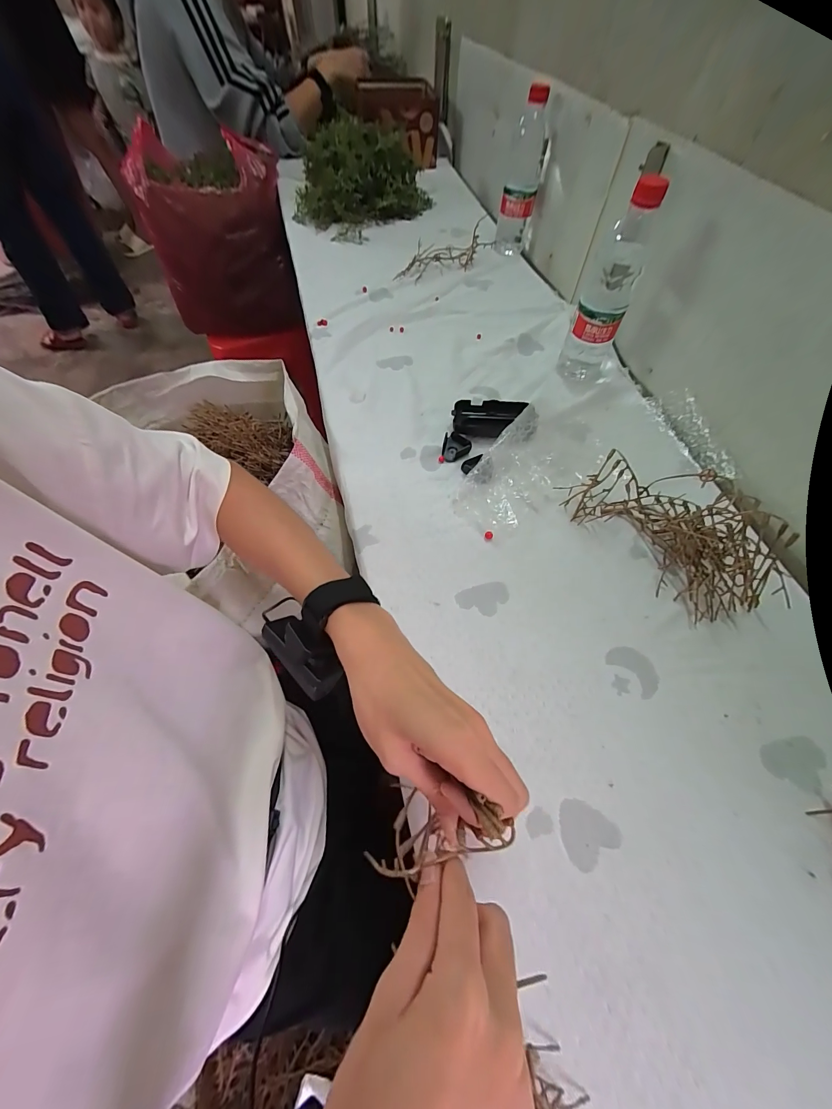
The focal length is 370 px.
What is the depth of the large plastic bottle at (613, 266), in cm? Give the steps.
Endpoints: (651, 173), (572, 382)
Physical span ≈ 28.9 cm
Span in the image = √((651 − 572)² + (382 − 173)²) = 223 px
Depth = focal length × physical span ÷ span in the image = 370 × 28.9 ÷ 223 = 48.0 cm
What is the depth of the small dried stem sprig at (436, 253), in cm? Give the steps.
Endpoints: (394, 281), (491, 241)
Physical span ≈ 20.4 cm
Span in the image = √((491 − 394)² + (281 − 241)²) = 105 px
Depth = focal length × physical span ÷ span in the image = 370 × 20.4 ÷ 105 = 71.9 cm
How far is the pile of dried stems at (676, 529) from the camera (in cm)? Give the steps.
Endpoints: (603, 460), (788, 605)
Physical span ≈ 25.6 cm
Span in the image = √((788 − 603)² + (605 − 460)²) = 235 px
Depth = focal length × physical span ÷ span in the image = 370 × 25.6 ÷ 235 = 40.3 cm
